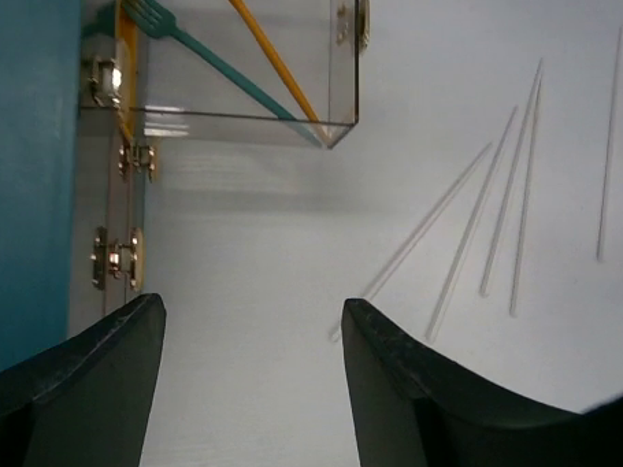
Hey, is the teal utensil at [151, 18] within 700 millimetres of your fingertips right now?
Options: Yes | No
Yes
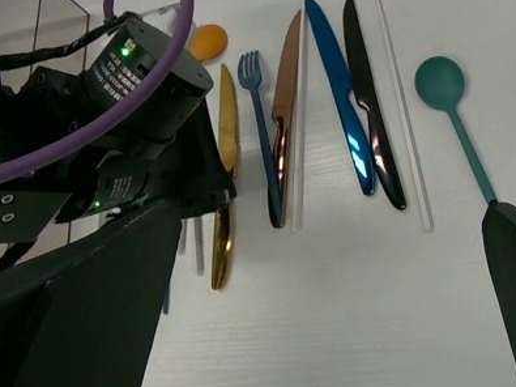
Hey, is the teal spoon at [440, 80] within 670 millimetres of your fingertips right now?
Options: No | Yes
Yes
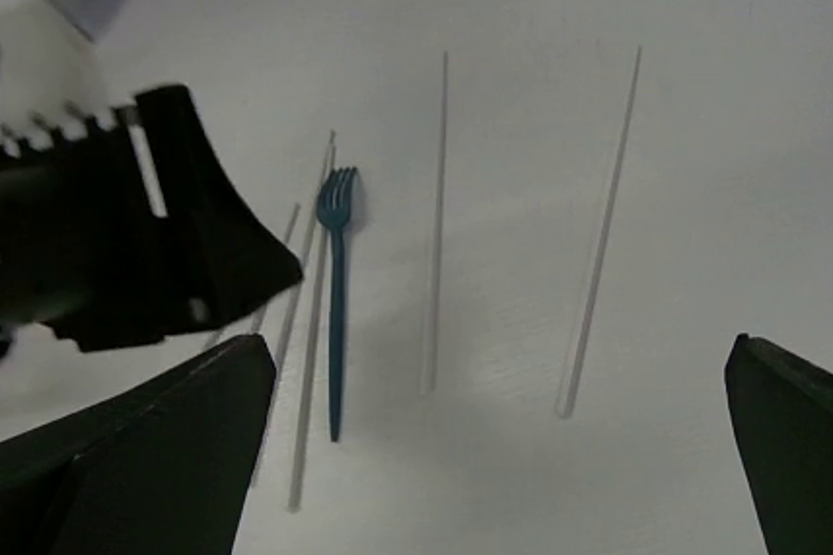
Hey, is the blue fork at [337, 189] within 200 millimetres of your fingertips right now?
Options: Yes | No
No
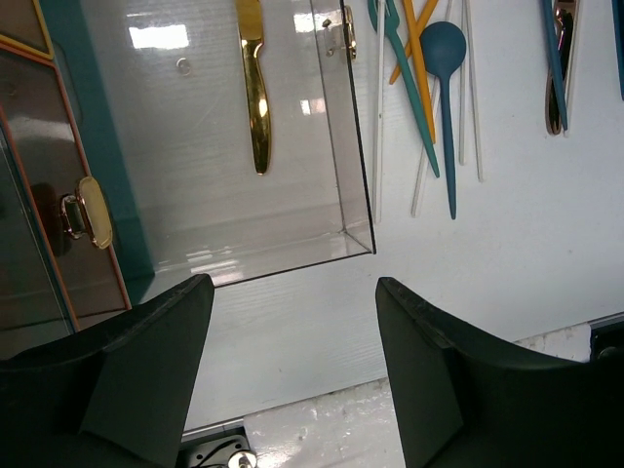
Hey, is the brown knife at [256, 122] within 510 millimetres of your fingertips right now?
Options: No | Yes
Yes
